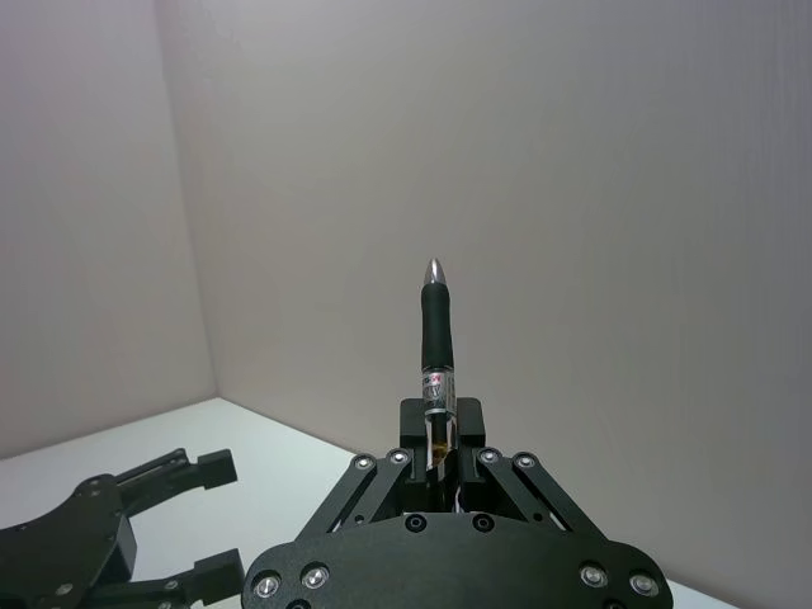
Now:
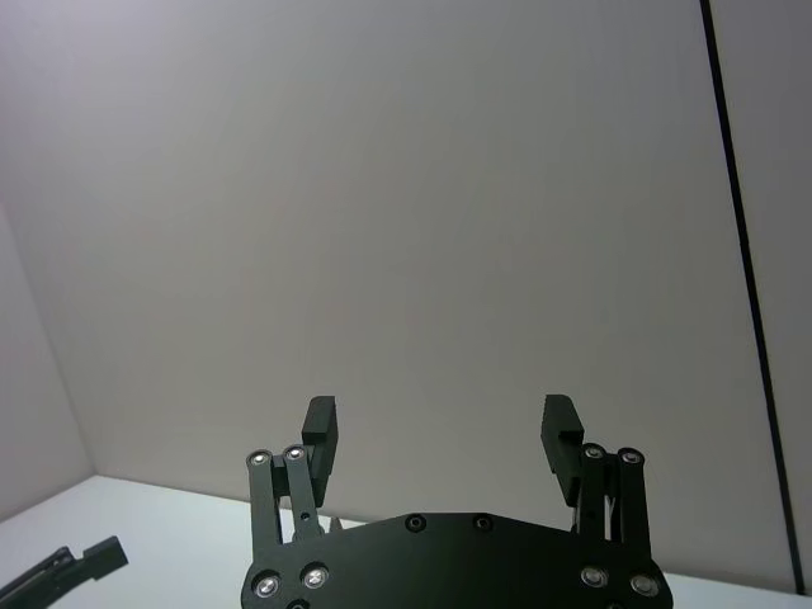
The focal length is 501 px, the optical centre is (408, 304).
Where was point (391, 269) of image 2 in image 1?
[554, 223]
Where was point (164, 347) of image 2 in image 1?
[295, 282]
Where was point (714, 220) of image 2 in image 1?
out of view
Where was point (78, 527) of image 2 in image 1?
[197, 437]
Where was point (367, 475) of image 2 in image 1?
hidden
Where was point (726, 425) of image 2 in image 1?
out of view
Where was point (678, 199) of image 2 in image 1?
out of view
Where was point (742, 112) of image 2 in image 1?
out of view
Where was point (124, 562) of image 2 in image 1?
[234, 479]
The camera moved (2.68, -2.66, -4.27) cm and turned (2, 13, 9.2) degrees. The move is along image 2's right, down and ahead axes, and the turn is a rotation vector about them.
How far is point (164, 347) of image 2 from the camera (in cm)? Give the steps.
In image 1: (295, 282)
Lens distortion: small
Without the rotation = (295, 282) rotated by (-2, -13, -9.2) degrees = (166, 328)
Shift in y = 328 - 347 = -19 px
Pixels from centre = 328 - 304 = 24 px
Depth = (focal length * move down - pixels from centre * move ahead) / shift = (501 * (-2.66) - 24 * (-4.27)) / (-19) = (-1332.66 - (-102.48)) / (-19) = -1230.18 / (-19) = 64.7 cm
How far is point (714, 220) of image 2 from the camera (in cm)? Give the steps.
In image 1: out of view, so can't triangulate
Depth ≈ 28.6 cm
